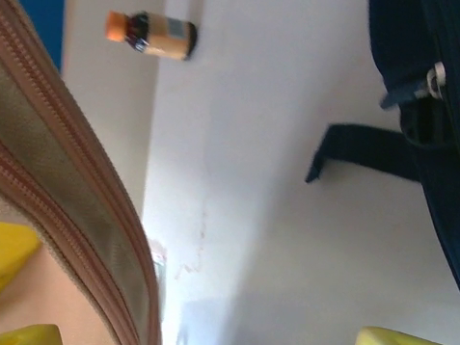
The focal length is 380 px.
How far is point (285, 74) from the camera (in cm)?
30.9
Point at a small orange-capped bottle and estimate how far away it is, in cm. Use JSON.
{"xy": [152, 33], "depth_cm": 42.0}
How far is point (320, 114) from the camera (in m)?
0.275
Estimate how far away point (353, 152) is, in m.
0.231
